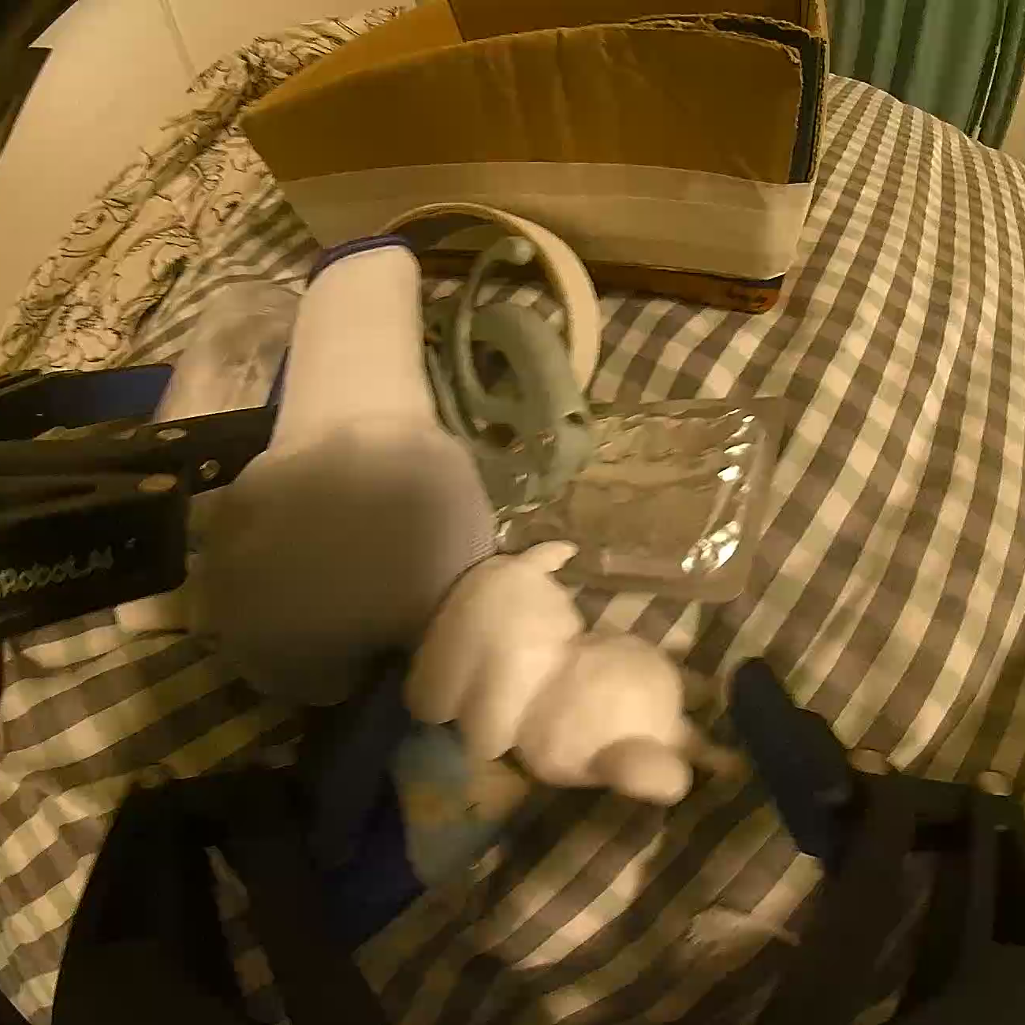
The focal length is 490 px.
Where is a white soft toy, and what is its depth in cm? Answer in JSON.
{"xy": [590, 710], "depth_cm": 9.1}
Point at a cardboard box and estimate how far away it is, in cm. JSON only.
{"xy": [655, 133], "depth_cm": 9.7}
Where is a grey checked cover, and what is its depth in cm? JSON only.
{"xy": [979, 574], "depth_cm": 10.5}
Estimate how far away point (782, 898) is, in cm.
8.1
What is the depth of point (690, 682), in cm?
12.2
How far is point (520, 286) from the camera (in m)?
0.179
